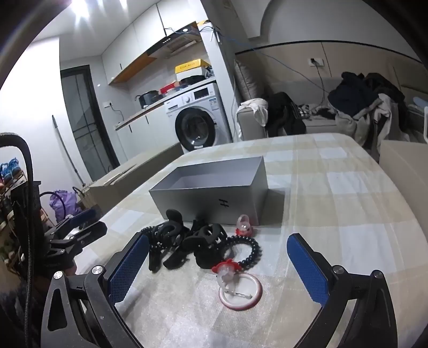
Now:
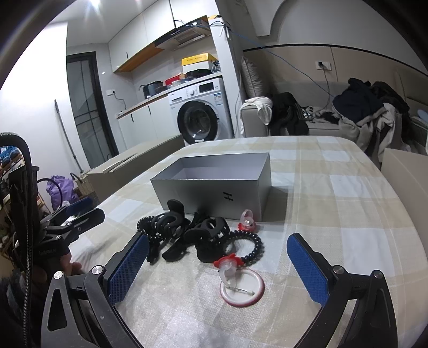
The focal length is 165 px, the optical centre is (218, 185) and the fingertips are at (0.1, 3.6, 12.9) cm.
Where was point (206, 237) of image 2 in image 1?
[203, 244]
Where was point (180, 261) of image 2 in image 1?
[181, 268]
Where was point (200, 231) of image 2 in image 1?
[197, 239]
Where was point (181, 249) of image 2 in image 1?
[181, 256]
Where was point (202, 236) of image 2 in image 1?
[199, 244]
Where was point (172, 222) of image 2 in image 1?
[171, 231]
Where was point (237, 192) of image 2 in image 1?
[232, 198]
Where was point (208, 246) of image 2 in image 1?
[206, 252]
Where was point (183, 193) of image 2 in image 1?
[181, 202]
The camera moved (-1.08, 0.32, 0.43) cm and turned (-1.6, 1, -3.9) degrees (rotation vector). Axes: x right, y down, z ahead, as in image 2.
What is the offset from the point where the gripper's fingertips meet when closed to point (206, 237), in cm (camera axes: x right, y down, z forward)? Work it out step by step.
Same point in image 1: (203, 244)
Lens distortion: small
With the camera's turn undone = (203, 244) rotated by (1.6, -1, 3.9) degrees = (196, 238)
Disparity in x = 196 - 206 = -10 px
Pixels from centre = 196 - 218 = -22 px
Depth = (focal length * move right - pixels from centre * move ahead) / disparity = (165 * (-1.08) - (-22) * 0.43) / (-10) = (-178.2 - (-9.46)) / (-10) = -168.74 / (-10) = 16.9 cm
Right of the camera ~ -1.3 cm
Down from the camera ~ 5.5 cm
From the fingertips = (right, down, depth) - fingertips = (-1.3, 5.5, 16.9) - (0.1, 3.6, 12.9) = (-1.4, 1.9, 4.0) cm
Between the fingers? no
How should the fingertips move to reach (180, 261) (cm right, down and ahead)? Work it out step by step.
Same point in image 1: (181, 268)
Lens distortion: too large to triangulate
Depth by eye ~ 18.1 cm
Right of the camera ~ -4.6 cm
Down from the camera ~ 9.1 cm
From the fingertips = (right, down, depth) - fingertips = (-4.6, 9.1, 18.1) - (0.1, 3.6, 12.9) = (-4.7, 5.5, 5.2) cm
Between the fingers? no
